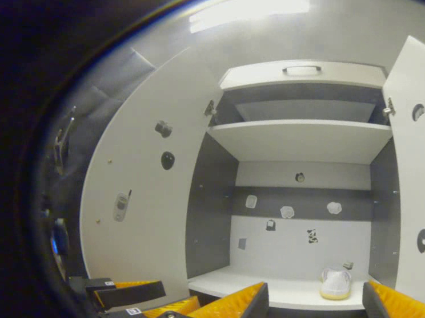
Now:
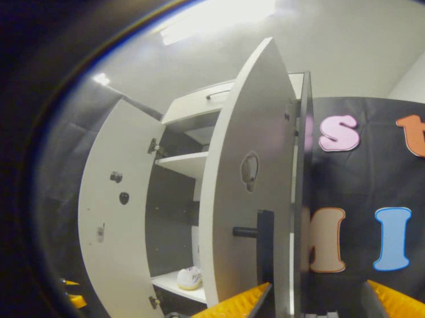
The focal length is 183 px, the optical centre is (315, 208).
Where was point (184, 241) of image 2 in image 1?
[224, 233]
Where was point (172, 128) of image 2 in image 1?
[228, 96]
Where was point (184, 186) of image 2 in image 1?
[228, 166]
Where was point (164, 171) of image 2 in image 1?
[213, 143]
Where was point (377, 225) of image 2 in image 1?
out of view
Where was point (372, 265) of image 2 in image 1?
hidden
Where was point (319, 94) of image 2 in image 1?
hidden
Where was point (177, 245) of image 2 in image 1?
[215, 237]
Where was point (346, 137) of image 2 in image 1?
hidden
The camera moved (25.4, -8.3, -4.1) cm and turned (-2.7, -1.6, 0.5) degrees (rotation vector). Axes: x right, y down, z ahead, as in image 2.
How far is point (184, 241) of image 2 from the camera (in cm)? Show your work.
Same point in image 1: (224, 233)
Lens distortion: too large to triangulate
Depth ≈ 62.1 cm
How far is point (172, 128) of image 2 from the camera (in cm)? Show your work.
Same point in image 1: (228, 96)
Lens distortion: too large to triangulate
Depth ≈ 44.9 cm
